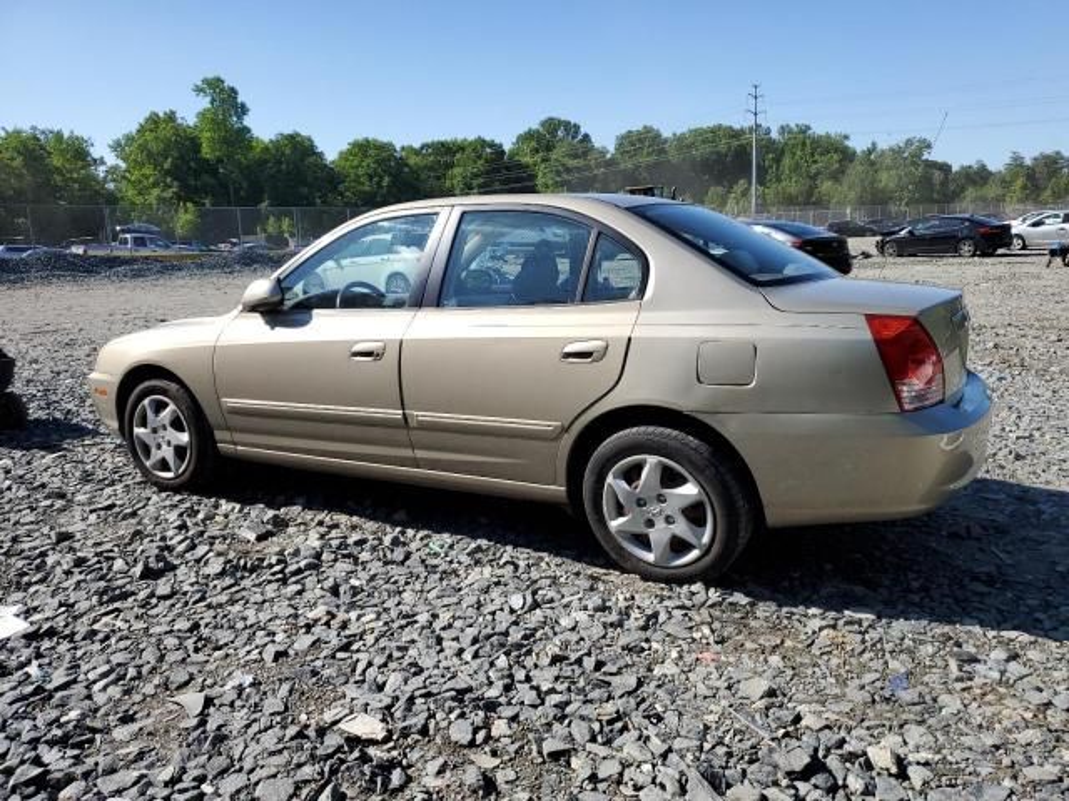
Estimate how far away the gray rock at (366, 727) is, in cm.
273.8
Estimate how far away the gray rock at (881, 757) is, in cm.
252.6
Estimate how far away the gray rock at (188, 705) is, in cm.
291.9
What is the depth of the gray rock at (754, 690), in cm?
291.3
